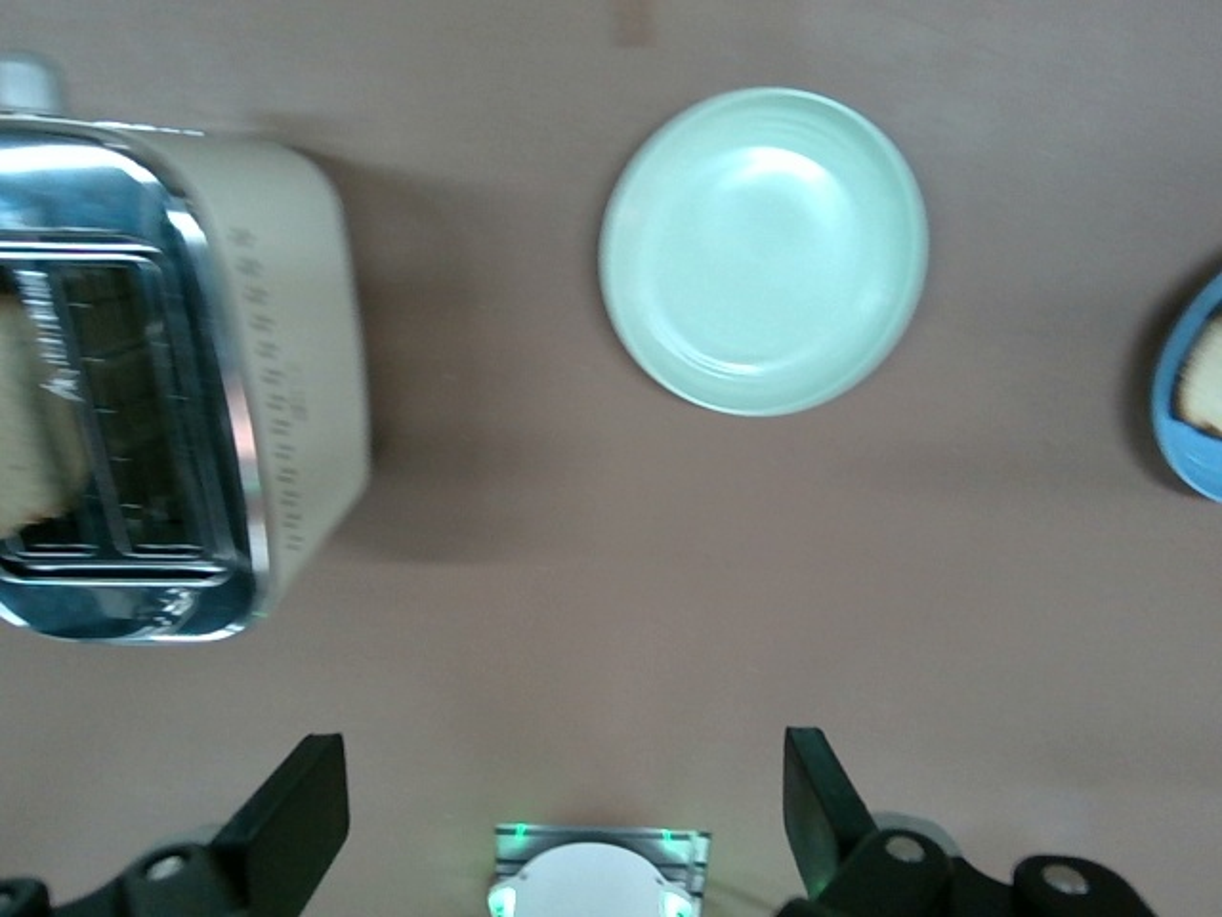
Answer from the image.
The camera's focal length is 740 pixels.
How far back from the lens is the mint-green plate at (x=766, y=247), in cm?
about 47.7 centimeters

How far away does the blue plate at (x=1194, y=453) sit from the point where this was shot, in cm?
about 52.1 centimeters

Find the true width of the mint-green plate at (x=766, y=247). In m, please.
about 0.206 meters

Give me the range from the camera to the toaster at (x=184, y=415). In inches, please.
about 13.2 inches

